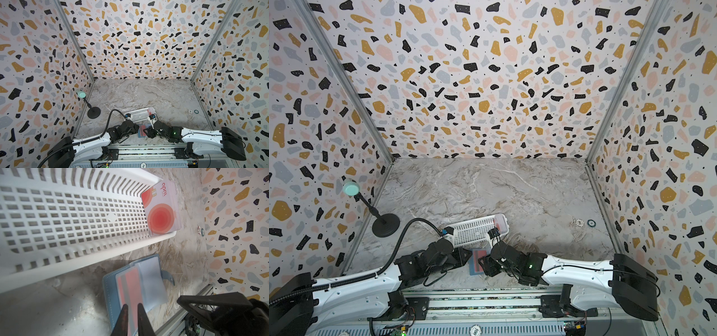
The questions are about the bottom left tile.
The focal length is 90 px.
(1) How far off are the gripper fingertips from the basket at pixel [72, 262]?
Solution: ~7.0 cm.
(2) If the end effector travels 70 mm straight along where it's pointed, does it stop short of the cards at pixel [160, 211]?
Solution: Yes.
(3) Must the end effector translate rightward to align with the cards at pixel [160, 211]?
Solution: Yes.
